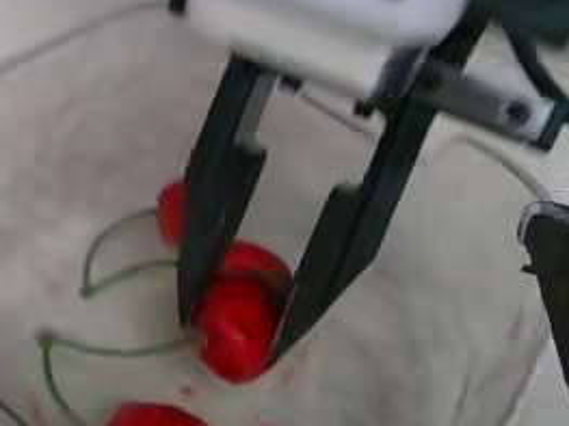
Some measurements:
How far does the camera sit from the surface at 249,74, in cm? 22 centimeters
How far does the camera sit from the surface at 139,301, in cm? 27 centimeters
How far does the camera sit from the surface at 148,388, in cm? 25 centimeters
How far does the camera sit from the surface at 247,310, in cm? 25 centimeters
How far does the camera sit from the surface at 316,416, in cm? 26 centimeters
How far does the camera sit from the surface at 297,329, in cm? 24 centimeters
